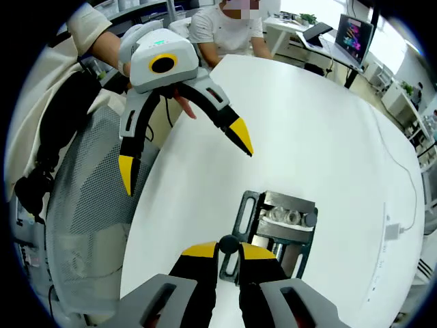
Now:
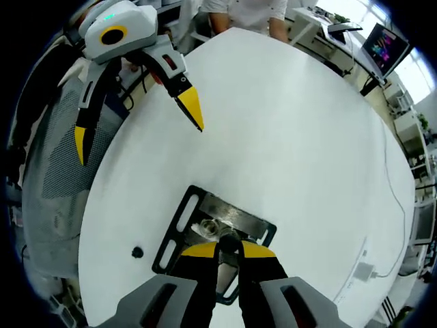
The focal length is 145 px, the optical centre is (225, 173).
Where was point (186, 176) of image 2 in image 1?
[236, 186]
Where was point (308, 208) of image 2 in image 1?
[333, 189]
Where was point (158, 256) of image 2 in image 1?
[225, 263]
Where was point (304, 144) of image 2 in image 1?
[316, 141]
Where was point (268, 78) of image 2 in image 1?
[272, 95]
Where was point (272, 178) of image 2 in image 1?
[301, 172]
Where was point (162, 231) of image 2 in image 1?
hidden
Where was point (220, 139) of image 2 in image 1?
[255, 152]
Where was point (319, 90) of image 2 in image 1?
[312, 95]
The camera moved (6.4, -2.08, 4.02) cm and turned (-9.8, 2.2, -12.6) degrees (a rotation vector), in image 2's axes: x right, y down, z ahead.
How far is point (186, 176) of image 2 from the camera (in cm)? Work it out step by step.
Same point in image 1: (236, 186)
Lens distortion: small
Without the rotation = (236, 186) rotated by (9.8, -2.2, 12.6) degrees = (230, 163)
Shift in x = 230 − 186 = 44 px
Pixels from centre = 230 − 225 = 5 px
Depth = (focal length × move right − pixels from centre × move ahead) ÷ shift = (145 × 6.4 − 5 × 4.02) ÷ 44 = (928 − 20.1) ÷ 44 = 907.9 ÷ 44 = 20.6 cm
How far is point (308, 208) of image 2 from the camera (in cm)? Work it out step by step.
Same point in image 1: (333, 189)
Lens distortion: too large to triangulate
Depth by eye ≈ 19.8 cm
